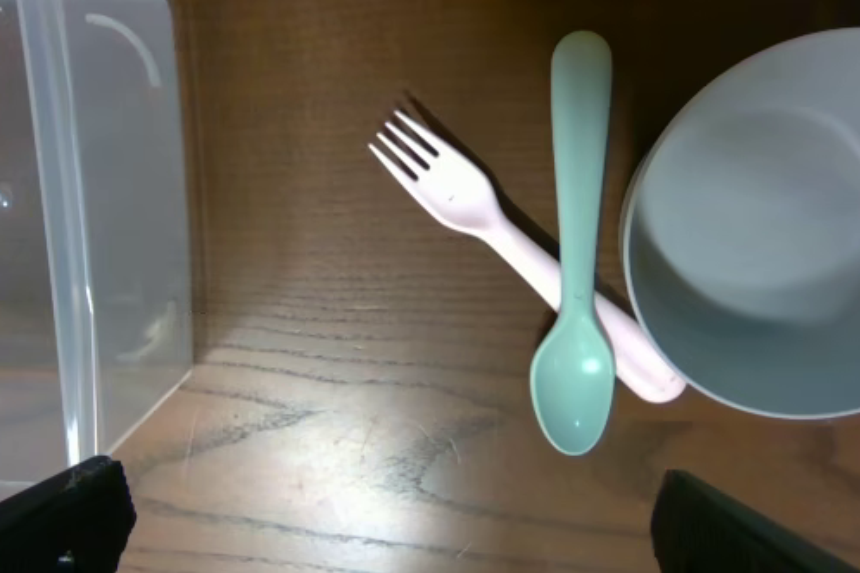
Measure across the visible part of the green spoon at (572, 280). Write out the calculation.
Physical size ≈ 16.8 cm
Opposite edges: (572, 33), (572, 454)
Size in pixels = 454 − 33 = 421 px
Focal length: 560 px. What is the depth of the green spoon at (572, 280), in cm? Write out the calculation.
Depth = focal length × physical size ÷ size in pixels = 560 × 16.8 ÷ 421 = 22.3 cm
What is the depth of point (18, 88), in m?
0.235
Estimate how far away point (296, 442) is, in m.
0.259
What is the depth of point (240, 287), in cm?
24.6
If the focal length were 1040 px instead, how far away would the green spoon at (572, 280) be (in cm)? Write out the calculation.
Depth = focal length × physical size ÷ size in pixels = 1040 × 16.8 ÷ 421 = 41.5 cm
